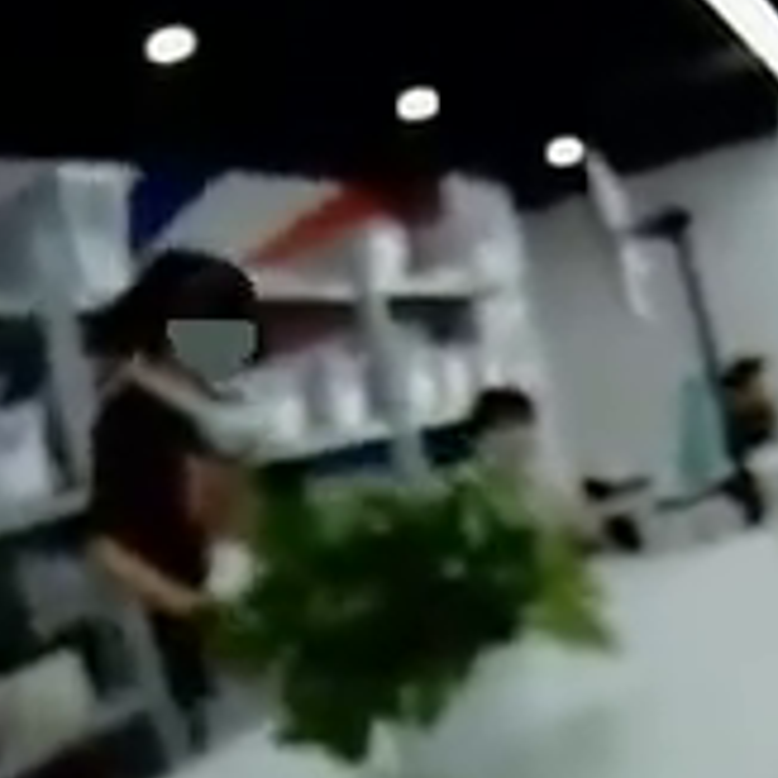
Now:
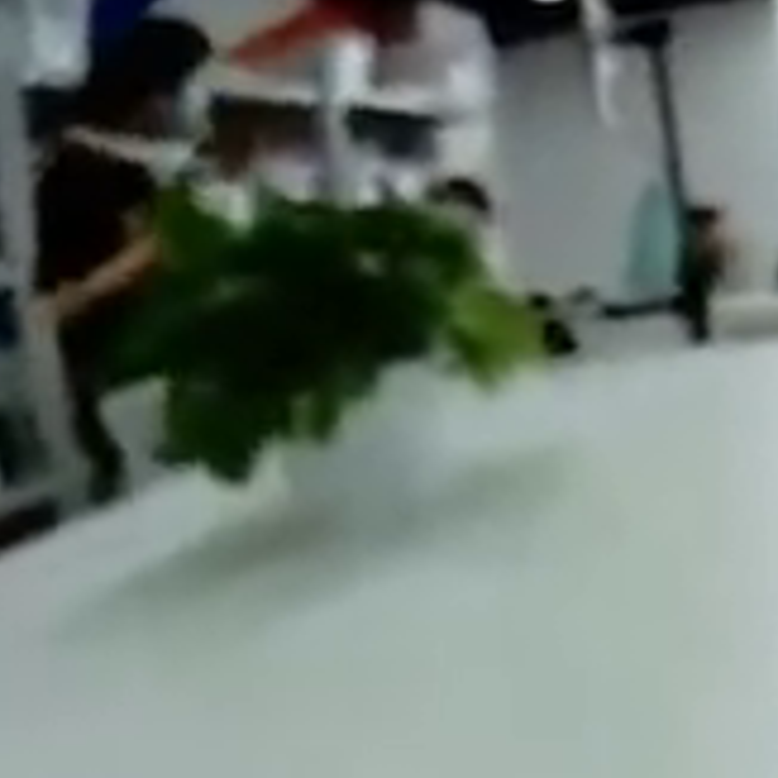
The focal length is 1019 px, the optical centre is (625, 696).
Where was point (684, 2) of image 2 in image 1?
[697, 152]
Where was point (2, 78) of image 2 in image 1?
[55, 304]
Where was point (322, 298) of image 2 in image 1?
[415, 598]
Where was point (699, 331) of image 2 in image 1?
[752, 511]
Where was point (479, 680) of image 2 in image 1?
out of view
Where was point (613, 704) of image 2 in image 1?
out of view
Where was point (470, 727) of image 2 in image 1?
out of view
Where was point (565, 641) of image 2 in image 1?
out of view
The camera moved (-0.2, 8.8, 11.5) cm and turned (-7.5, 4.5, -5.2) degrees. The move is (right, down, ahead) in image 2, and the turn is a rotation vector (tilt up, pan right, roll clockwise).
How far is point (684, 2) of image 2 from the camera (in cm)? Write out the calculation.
Same point in image 1: (697, 152)
Lens distortion: too large to triangulate
Depth by eye ~ 434.9 cm
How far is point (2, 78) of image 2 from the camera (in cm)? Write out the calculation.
Same point in image 1: (55, 304)
Lens distortion: too large to triangulate
Depth by eye ~ 172.4 cm
